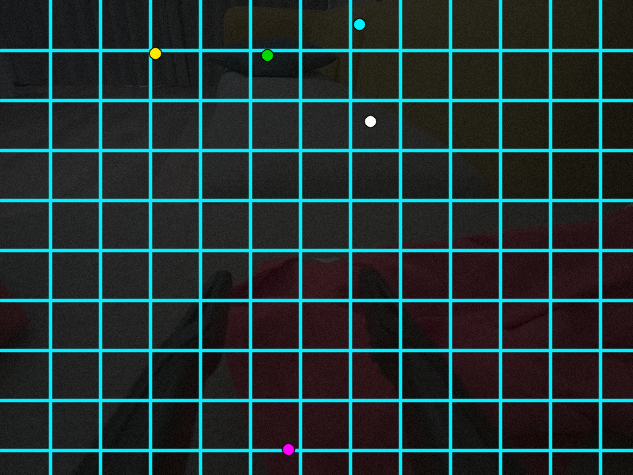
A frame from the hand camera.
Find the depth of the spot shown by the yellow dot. 3048mm
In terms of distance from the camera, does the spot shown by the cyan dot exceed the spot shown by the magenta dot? Yes
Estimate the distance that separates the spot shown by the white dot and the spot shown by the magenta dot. 771mm
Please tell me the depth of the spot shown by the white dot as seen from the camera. 797mm
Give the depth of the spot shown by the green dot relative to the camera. 1480mm
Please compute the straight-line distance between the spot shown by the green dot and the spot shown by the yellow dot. 2277mm
